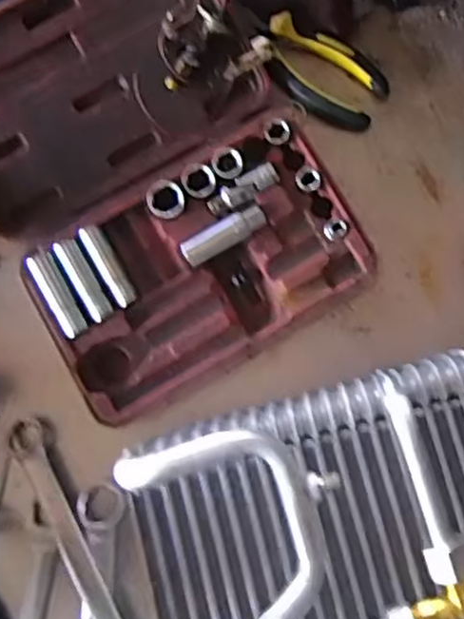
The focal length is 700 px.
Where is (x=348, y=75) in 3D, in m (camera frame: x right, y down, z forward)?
(0.094, -0.190, 0.545)

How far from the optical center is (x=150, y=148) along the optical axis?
0.540 metres

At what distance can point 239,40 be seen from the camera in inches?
20.25

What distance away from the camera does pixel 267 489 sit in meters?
0.435

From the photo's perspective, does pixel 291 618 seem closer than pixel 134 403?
Yes

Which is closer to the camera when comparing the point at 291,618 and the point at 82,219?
the point at 291,618

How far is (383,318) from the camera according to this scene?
1.737ft

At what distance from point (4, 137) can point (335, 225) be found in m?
0.253

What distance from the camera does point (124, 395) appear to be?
20.72 inches

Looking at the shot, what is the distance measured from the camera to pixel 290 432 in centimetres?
45.5

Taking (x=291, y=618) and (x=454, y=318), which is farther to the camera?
(x=454, y=318)

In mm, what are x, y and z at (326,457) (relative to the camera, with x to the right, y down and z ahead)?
(61, 92, 445)

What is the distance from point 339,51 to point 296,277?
183mm

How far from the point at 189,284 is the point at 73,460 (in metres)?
0.155

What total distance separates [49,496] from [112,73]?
0.313 metres

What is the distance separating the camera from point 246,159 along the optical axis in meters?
0.529

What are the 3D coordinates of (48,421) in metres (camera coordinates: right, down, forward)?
(-0.135, 0.082, 0.559)

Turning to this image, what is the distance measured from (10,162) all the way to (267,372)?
9.75 inches

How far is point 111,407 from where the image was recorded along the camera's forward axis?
522mm

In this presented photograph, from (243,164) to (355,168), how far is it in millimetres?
92

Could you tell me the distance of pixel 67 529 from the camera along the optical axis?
1.755 feet
